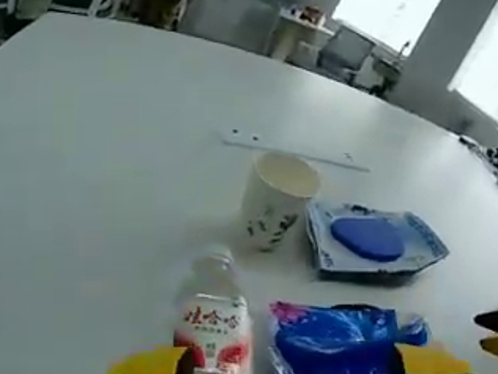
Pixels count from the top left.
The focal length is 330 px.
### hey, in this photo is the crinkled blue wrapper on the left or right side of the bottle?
right

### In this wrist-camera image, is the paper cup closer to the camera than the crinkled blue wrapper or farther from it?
farther

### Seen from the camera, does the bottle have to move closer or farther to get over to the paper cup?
farther

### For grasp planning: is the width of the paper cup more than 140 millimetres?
no

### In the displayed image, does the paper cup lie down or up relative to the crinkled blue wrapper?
up

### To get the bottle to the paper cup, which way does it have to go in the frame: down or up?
up

